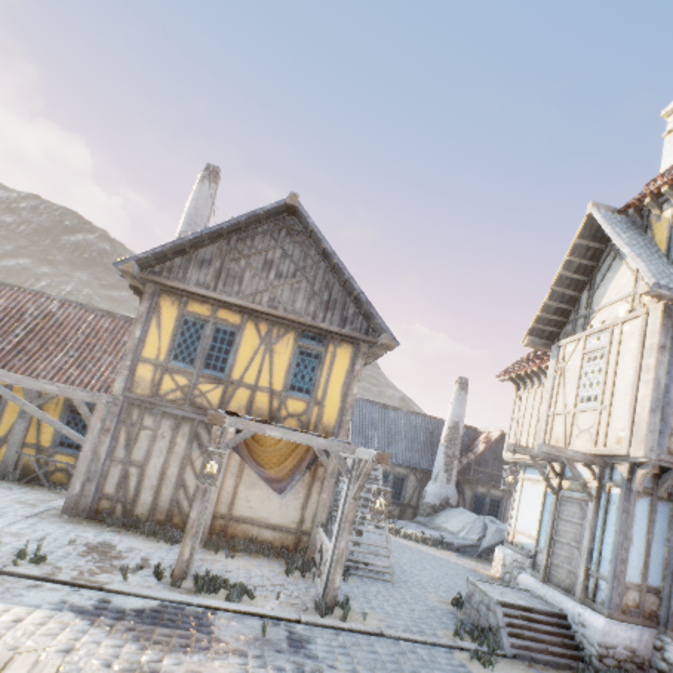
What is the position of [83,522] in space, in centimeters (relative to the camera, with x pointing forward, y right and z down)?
(1073, -574, 428)

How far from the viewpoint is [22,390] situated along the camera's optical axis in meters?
14.3

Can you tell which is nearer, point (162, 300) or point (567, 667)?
point (567, 667)

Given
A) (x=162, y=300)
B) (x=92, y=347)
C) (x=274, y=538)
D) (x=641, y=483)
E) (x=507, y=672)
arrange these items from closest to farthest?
1. (x=507, y=672)
2. (x=641, y=483)
3. (x=274, y=538)
4. (x=162, y=300)
5. (x=92, y=347)

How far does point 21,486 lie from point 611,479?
14734 mm

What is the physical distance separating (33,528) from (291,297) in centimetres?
763

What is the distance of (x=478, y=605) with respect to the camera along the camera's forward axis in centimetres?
936

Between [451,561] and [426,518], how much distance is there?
5956 mm

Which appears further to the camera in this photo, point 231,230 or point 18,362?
point 18,362

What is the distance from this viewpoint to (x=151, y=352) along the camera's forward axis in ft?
39.8

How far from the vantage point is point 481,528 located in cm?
1956

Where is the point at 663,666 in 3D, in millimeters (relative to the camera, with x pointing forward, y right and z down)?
(7453, 5671, 5729)

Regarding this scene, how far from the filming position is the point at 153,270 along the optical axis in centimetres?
1227

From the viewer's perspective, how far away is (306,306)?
41.8 ft

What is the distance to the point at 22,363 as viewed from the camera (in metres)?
14.3

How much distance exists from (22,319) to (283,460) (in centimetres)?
1003

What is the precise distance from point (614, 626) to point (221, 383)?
9.88 m

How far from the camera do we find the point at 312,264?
513 inches

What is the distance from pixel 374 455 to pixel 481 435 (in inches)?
790

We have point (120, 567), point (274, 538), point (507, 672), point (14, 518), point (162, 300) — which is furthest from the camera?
point (162, 300)

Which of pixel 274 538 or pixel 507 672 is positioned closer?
pixel 507 672

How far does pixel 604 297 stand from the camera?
37.3ft

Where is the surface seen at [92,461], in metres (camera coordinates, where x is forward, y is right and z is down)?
(11.57, -5.91, 3.10)
